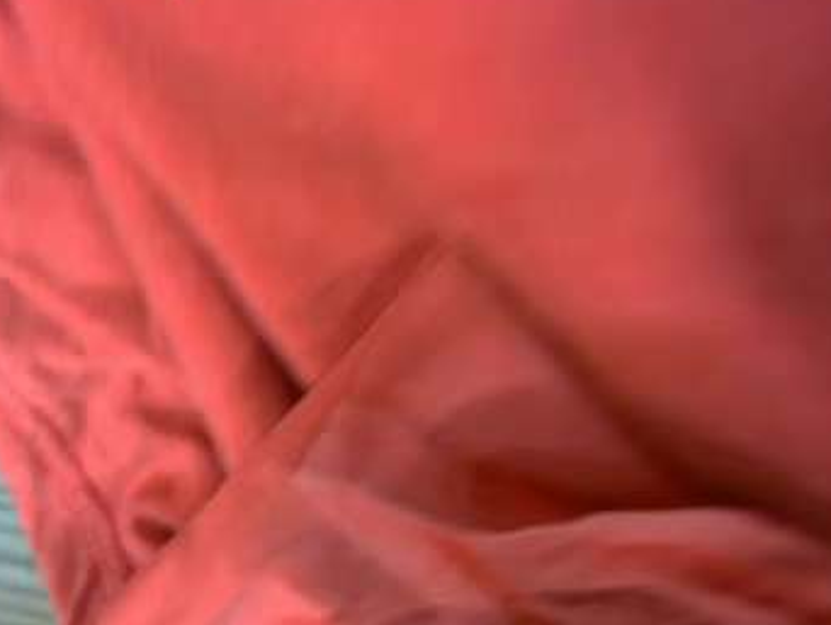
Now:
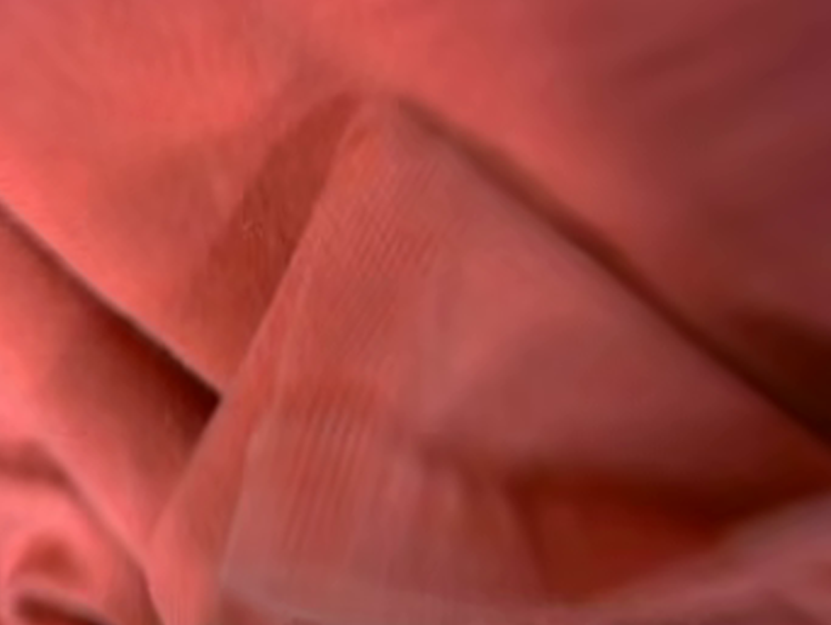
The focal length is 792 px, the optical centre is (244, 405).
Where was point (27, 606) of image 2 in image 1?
[137, 520]
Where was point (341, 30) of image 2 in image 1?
[426, 187]
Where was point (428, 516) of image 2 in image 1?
[426, 499]
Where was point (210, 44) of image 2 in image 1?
[344, 181]
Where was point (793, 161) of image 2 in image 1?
[691, 311]
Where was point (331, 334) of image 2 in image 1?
[385, 368]
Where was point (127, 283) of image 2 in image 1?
[259, 313]
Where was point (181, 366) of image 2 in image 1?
[282, 371]
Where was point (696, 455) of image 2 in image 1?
[609, 488]
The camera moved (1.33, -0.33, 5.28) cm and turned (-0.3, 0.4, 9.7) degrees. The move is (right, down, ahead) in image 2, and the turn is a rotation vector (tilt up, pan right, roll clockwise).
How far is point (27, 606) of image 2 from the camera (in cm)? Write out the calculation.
Match in image 1: (137, 520)
Lens distortion: small
With the camera's turn undone = (137, 520) rotated by (0.3, -0.4, -9.7) degrees = (152, 533)
Parallax in x = 152 − 27 = 125 px
Pixels from centre = 152 − 244 = -92 px
Depth = (focal length × move right − pixels from centre × move ahead) / parallax = (792 × 1.33 − (-92) × 5.28) / 125 = (1053.36 − (-485.76)) / 125 = 1539.12 / 125 = 12.3 cm
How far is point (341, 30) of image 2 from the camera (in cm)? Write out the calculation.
Match in image 1: (426, 187)
Lens distortion: small
With the camera's turn undone = (426, 187) rotated by (0.3, -0.4, -9.7) degrees = (381, 156)
Parallax in y = 156 − 30 = 126 px
Pixels from centre = 156 − 405 = -249 px
Depth = (focal length × move down − pixels from centre × move ahead) / parallax = (792 × (-0.33) − (-249) × 5.28) / 126 = (-261.36 − (-1314.72)) / 126 = 1053.36 / 126 = 8.4 cm
